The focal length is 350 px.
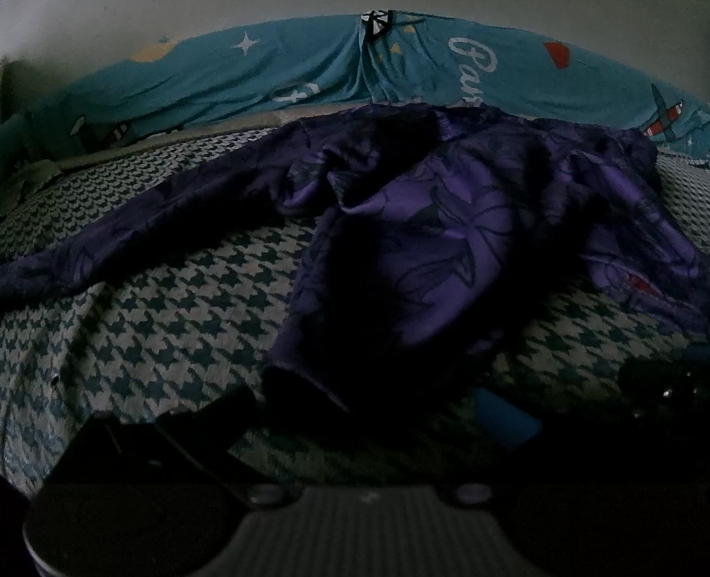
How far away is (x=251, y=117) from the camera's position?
0.47 meters

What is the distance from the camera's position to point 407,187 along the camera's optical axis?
0.22 meters

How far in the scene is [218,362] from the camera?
0.17 metres

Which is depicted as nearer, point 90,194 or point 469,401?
point 469,401

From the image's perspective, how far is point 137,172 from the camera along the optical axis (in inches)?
15.28

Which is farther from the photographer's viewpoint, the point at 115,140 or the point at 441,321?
the point at 115,140

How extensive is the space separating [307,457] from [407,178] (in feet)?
0.60

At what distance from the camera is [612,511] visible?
41 mm

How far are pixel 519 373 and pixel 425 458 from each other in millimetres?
63

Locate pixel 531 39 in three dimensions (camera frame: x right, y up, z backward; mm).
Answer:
(292, 431, -437)

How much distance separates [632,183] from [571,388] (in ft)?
0.54

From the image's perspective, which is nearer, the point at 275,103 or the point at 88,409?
the point at 88,409

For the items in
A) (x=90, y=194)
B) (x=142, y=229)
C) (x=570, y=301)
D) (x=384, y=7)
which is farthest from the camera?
(x=384, y=7)

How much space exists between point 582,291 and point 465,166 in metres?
0.11

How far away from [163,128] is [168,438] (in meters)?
0.56

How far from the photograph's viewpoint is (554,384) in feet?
0.48

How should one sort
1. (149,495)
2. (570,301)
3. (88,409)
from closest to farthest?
(149,495), (88,409), (570,301)

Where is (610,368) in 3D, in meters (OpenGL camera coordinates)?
(0.136, -0.041, -0.149)

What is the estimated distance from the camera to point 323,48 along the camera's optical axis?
17.51 inches

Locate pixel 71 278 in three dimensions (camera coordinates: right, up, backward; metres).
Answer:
(-0.215, 0.011, -0.205)

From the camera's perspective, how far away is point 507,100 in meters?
0.48

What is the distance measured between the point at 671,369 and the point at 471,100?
0.51 m

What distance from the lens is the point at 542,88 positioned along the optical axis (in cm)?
46.6
